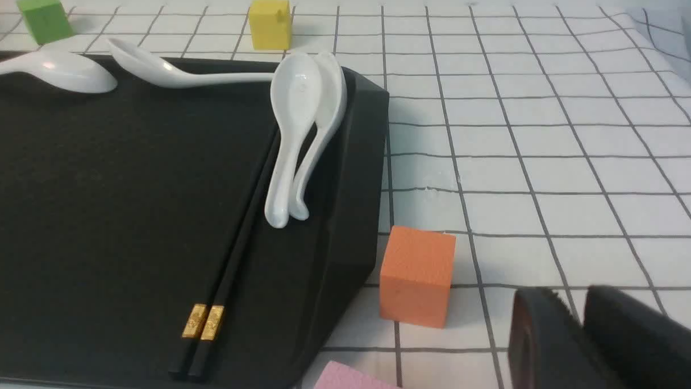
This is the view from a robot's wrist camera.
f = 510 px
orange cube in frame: yes
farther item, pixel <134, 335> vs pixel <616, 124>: pixel <616, 124>
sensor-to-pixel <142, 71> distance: 42 centimeters
